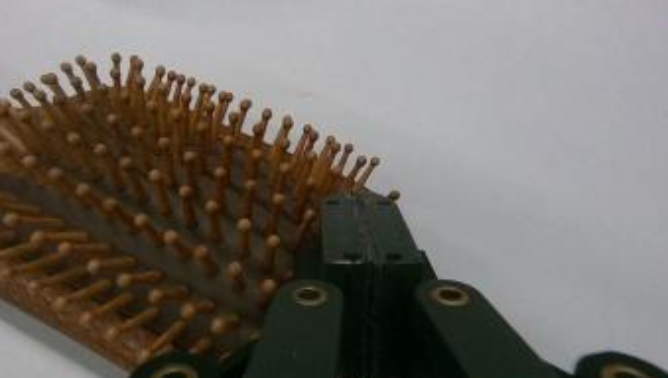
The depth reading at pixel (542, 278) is six inches.
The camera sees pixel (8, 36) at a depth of seven inches.
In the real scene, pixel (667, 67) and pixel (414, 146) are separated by six inches, point to point.
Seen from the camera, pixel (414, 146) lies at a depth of seven inches.
